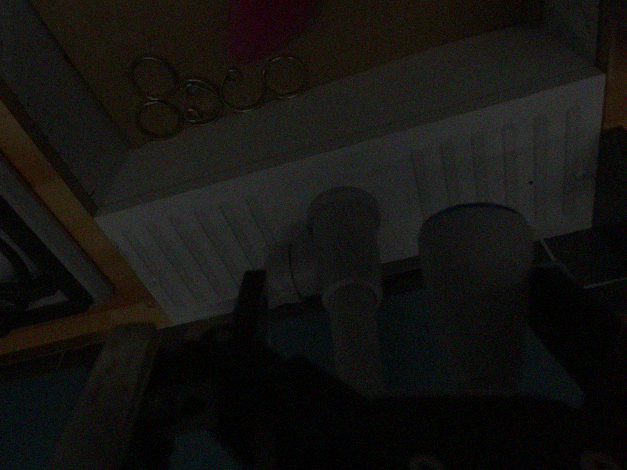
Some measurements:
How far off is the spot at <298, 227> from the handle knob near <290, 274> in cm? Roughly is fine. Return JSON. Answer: {"value_cm": 6}
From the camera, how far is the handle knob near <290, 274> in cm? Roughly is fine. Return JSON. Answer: {"value_cm": 27}
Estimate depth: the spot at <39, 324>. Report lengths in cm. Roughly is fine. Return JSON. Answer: {"value_cm": 38}
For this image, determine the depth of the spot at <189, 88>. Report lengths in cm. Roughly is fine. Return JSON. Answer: {"value_cm": 37}
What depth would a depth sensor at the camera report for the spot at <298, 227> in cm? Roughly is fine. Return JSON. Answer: {"value_cm": 33}
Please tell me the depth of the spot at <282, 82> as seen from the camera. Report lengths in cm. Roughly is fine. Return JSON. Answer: {"value_cm": 37}
